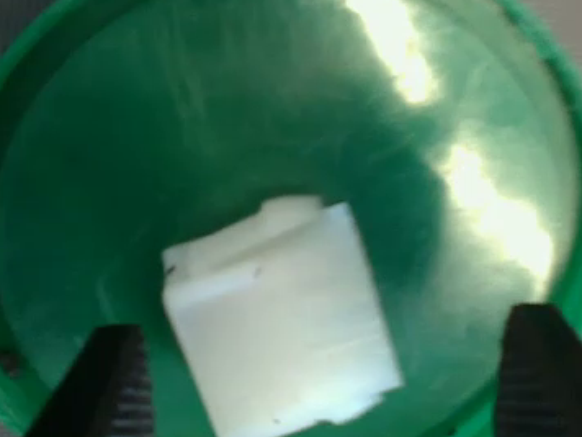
Find the depth of the white terminal.
Options: 24.2 cm | 12.6 cm
-> 12.6 cm
the white terminal broader than 1 cm
Options: Yes | No
-> Yes
What is the distance between the camera and the lid?
Options: 12.4 cm | 3.0 cm | 7.7 cm | 4.8 cm
-> 12.4 cm
